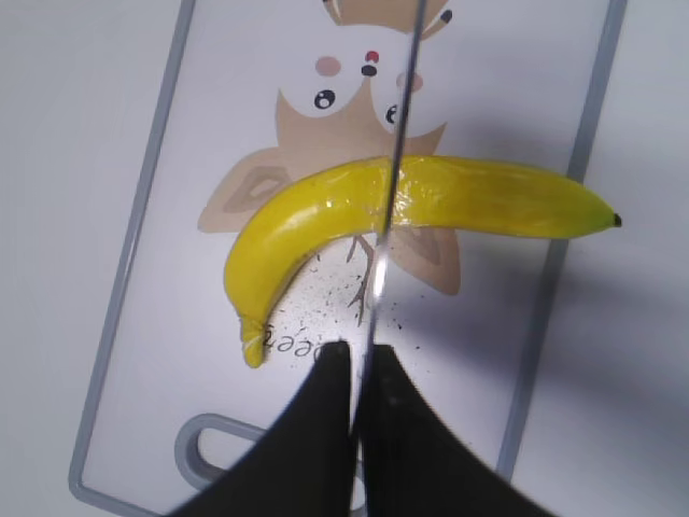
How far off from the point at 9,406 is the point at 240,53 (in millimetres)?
248

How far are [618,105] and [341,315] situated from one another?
16.9cm

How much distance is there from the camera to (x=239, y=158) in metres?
0.284

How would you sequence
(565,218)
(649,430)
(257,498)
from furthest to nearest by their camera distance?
(649,430) > (565,218) > (257,498)

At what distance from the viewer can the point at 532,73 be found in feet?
0.847

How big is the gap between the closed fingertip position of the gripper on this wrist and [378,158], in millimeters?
149

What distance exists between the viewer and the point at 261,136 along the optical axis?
11.10 inches

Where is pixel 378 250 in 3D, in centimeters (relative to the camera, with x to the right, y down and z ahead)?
(1.6, 0.4, 27.0)

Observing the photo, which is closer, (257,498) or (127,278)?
(257,498)

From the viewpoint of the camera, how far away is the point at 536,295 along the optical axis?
0.851 feet

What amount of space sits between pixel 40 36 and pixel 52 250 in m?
0.124

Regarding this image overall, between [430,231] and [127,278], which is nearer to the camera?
[430,231]

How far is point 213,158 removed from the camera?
28.7 cm

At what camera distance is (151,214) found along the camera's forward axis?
29.5 cm

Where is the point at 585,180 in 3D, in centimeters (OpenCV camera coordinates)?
(11.5, -3.0, 25.7)

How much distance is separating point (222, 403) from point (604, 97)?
24.9 centimetres

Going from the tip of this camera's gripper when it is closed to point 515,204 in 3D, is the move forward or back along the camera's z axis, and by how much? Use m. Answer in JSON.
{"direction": "forward", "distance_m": 0.110}

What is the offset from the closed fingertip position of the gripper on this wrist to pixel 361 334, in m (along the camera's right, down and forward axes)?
(0.005, 0.015, 0.154)

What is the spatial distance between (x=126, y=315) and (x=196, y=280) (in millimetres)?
47

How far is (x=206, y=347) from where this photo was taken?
29.0cm

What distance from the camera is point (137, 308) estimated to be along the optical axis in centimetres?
29.8

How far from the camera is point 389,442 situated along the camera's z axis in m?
0.079

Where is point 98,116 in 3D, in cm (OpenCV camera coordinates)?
(-14.1, -7.1, 30.2)

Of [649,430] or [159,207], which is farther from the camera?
[159,207]

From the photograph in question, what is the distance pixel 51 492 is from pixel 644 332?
1.111ft

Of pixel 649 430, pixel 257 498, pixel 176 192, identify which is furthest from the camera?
pixel 176 192

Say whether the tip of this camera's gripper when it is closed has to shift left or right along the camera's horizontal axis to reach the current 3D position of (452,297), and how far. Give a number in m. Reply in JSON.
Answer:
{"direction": "right", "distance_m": 0.051}
